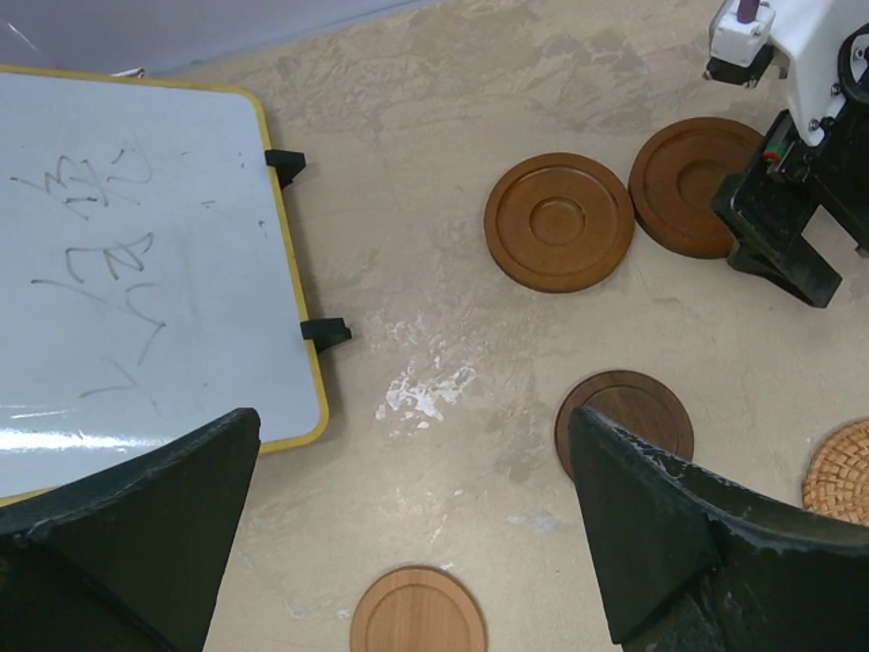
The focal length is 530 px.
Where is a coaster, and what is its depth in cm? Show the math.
Location: (560, 211)
Endpoints: (485, 222), (633, 222)
Size in pixels = 633 − 485 = 148 px
Physical size ≈ 10.7 cm
Distance = focal length × physical size / size in pixels = 530 × 10.7 / 148 = 38.3 cm
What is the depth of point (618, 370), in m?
0.368
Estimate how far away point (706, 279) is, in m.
0.375
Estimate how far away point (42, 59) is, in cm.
47.9
